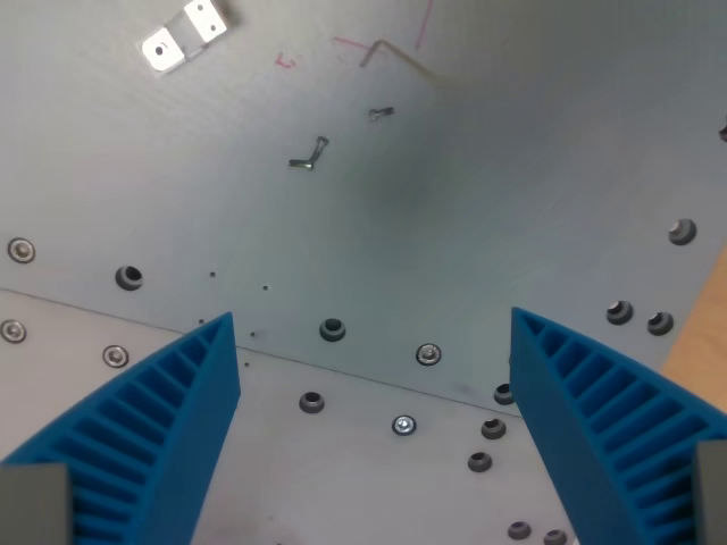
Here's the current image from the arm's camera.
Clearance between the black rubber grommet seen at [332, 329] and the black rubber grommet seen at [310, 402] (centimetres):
4
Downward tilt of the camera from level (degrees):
69
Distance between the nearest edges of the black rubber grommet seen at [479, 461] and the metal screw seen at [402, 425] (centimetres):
5
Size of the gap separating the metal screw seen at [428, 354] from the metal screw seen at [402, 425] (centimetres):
4
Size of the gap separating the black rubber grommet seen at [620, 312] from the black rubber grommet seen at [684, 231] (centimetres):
5
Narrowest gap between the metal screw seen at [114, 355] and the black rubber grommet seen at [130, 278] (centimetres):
4
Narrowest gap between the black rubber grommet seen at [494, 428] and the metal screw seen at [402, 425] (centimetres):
5
